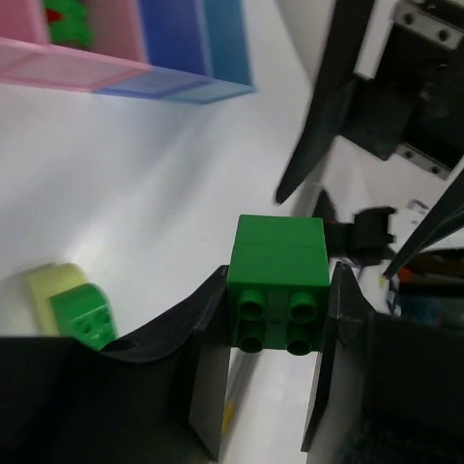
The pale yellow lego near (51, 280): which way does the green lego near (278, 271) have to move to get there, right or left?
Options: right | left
left
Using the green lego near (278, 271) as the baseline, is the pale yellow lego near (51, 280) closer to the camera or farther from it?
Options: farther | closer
farther
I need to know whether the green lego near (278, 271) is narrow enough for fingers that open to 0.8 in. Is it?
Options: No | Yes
No
